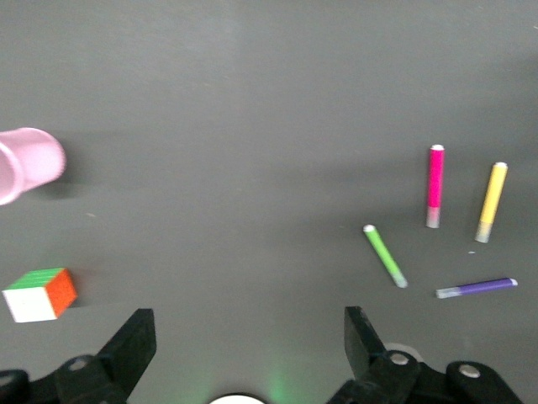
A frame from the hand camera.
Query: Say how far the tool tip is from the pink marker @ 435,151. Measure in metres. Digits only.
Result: 0.435
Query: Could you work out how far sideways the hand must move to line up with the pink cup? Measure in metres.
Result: 0.303 to the left
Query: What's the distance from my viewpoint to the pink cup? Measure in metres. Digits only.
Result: 0.422
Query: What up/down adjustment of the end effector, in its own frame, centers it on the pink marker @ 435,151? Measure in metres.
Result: 0.115 up
